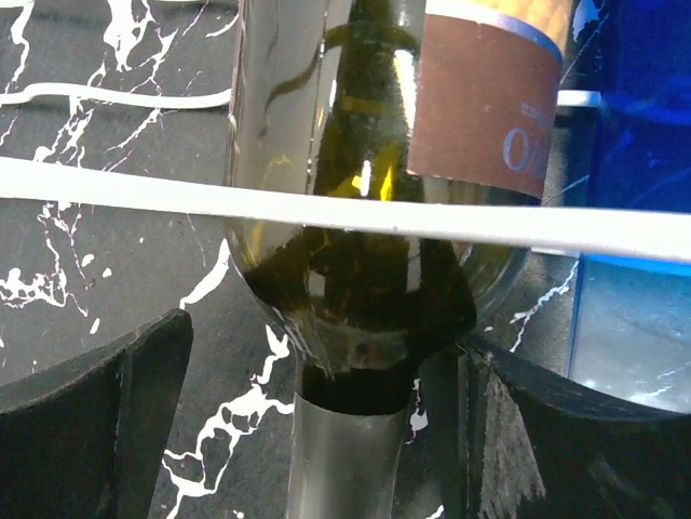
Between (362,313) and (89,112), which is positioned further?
(89,112)

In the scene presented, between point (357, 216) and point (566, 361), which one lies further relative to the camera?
point (566, 361)

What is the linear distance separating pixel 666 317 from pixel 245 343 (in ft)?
0.452

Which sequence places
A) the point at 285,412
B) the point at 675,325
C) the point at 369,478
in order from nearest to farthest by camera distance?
1. the point at 369,478
2. the point at 675,325
3. the point at 285,412

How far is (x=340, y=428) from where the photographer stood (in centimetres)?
11.1

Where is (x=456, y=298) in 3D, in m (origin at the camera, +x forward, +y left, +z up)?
(0.094, -0.022, -0.008)

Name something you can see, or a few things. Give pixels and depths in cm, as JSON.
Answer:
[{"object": "wine bottle", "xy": [362, 283], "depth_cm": 8.9}, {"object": "blue bottle", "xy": [669, 109], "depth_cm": 13.7}]

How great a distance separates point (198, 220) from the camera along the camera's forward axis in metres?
0.181

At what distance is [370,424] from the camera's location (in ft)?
0.364

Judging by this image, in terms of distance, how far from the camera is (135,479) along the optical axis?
0.104 meters

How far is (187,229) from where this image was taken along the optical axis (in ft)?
0.599

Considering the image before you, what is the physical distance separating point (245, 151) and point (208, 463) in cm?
13.5

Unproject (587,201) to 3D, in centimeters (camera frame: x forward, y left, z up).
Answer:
(14.4, -7.3, 1.7)

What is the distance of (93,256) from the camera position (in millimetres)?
195

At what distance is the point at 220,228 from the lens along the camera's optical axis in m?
0.179

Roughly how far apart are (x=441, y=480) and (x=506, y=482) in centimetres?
4.7

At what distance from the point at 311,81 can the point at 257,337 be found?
0.361 feet

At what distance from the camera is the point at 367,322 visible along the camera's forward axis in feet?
0.304
